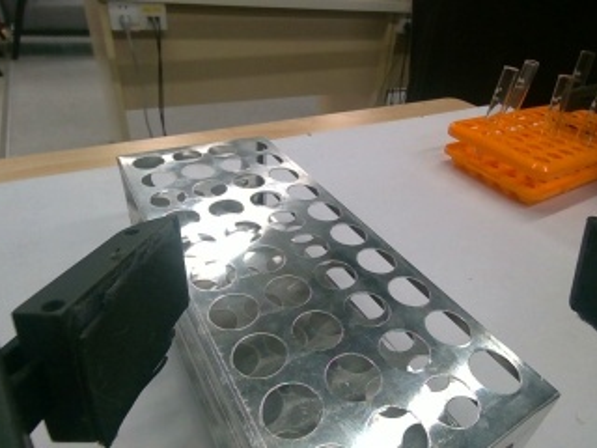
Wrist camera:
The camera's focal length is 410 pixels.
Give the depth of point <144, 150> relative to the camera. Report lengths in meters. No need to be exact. 0.48 m
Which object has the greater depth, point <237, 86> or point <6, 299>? point <237, 86>
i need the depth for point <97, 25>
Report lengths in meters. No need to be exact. 1.39 m
